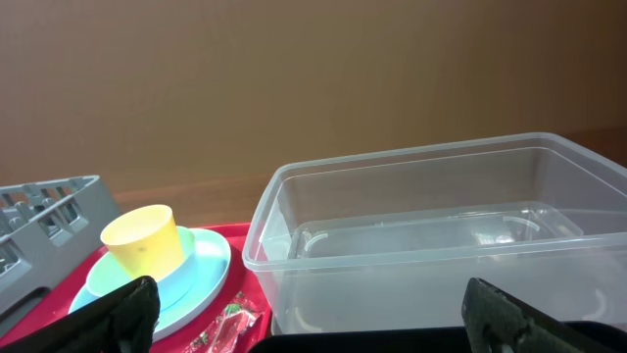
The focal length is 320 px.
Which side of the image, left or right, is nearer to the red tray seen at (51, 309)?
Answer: left
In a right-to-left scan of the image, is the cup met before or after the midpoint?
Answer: after
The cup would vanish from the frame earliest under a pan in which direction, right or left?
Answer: right
